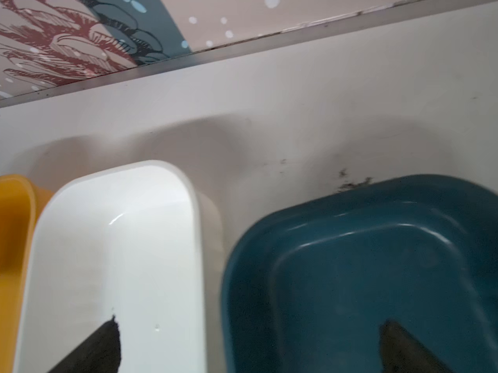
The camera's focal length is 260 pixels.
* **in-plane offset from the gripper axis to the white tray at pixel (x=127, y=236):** 13 cm left, 8 cm down
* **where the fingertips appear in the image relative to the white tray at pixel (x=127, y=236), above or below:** below
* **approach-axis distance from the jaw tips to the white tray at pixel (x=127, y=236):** 15 cm
